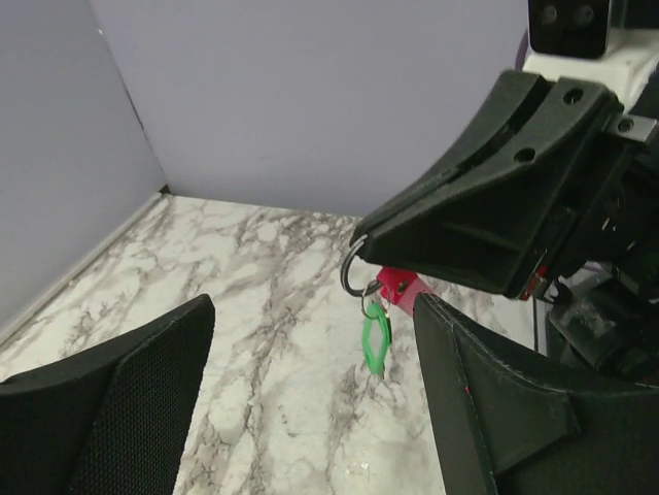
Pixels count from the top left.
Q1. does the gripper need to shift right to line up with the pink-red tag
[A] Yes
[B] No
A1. A

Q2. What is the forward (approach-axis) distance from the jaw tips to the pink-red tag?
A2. 2.7 cm

